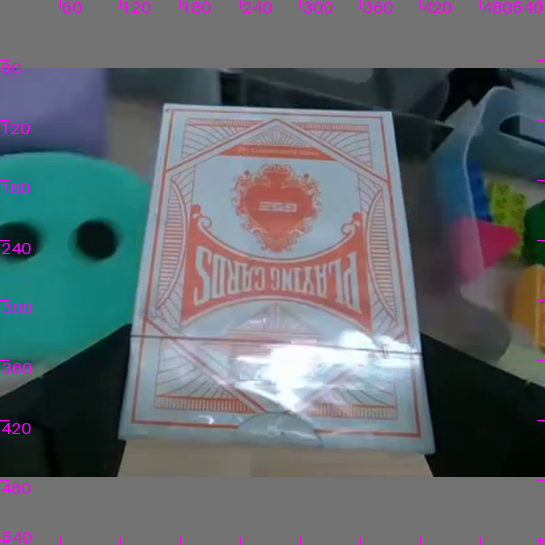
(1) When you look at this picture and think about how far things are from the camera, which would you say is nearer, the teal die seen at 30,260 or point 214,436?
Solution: Point 214,436 is nearer.
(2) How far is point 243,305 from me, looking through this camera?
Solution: The camera is 9.4cm from point 243,305.
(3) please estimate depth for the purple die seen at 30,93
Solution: 15.9cm or so.
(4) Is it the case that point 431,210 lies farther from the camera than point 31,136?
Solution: yep
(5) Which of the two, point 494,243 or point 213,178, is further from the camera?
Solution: Point 494,243.
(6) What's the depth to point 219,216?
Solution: Maybe 10.0cm.
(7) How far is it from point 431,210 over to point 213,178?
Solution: About 23.5cm, straight-line.
